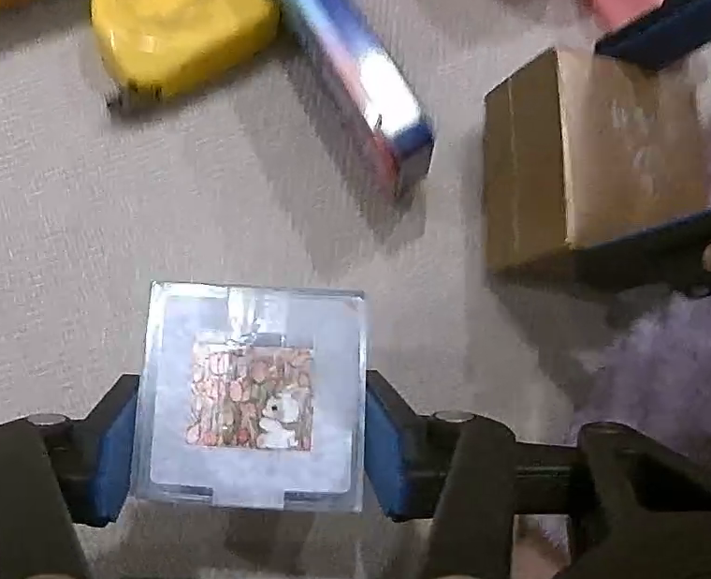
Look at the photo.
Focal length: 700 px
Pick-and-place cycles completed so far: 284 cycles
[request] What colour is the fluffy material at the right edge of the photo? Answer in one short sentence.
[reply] The fluffy material is light purple.
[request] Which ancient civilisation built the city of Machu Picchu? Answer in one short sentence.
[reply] The Inca built Machu Picchu.
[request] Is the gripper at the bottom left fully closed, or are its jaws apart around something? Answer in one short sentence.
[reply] Its jaws are apart, with a clear square case between them.
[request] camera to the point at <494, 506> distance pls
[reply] 3.3 inches
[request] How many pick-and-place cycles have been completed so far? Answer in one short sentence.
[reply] So far, 284 cycles have been completed.
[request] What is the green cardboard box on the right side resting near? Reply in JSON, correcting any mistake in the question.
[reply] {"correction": "The cardboard box on the right is brown, not green.", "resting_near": "a fluffy purple thing"}
